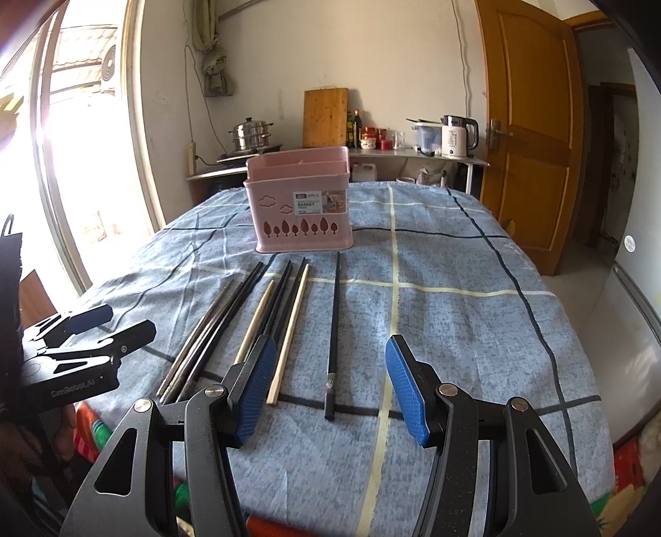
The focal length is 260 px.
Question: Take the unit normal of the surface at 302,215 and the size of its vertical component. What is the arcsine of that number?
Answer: roughly 4°

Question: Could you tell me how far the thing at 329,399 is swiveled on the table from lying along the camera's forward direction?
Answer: roughly 6°

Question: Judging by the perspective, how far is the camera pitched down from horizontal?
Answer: roughly 32°

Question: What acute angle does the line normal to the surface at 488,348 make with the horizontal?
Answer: roughly 90°

